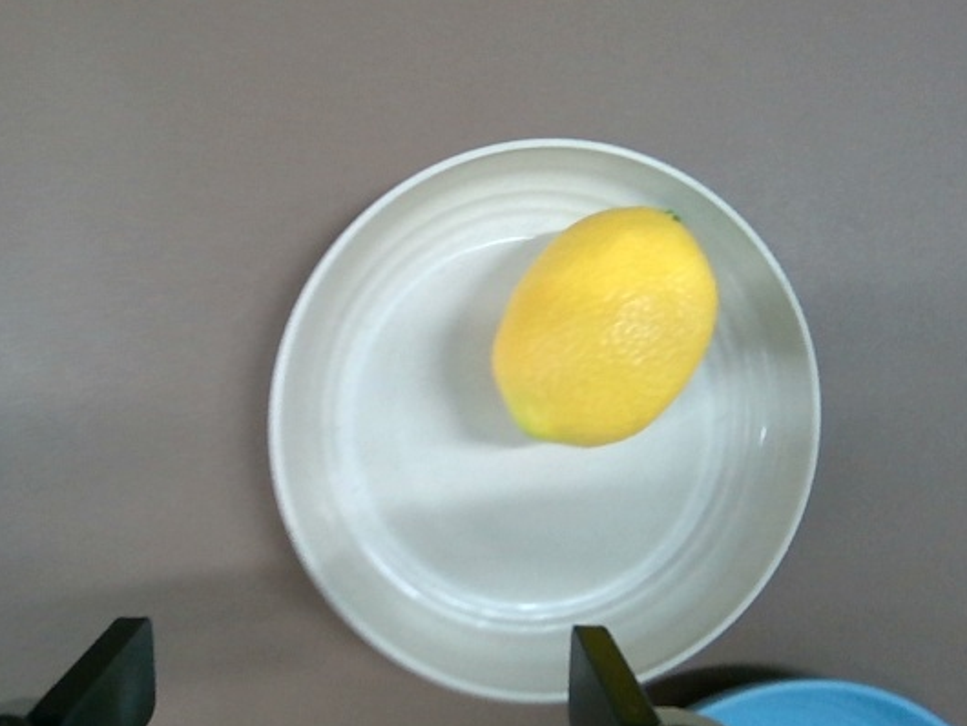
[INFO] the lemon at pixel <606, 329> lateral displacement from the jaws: Right by 0.067 metres.
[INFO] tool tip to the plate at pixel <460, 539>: 0.100 metres.
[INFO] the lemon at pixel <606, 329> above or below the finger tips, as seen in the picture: Above.
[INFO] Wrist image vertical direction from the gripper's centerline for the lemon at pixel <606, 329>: Up.
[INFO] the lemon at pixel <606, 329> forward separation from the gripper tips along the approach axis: 0.044 metres.
